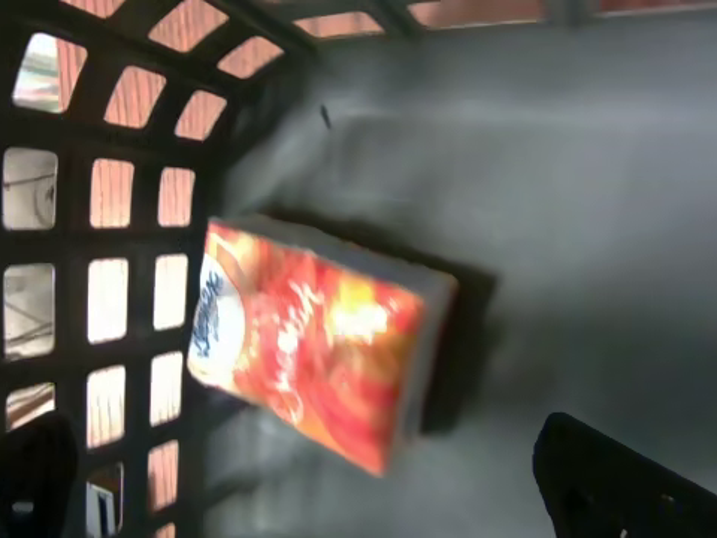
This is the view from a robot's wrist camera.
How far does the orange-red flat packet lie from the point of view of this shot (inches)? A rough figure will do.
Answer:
5
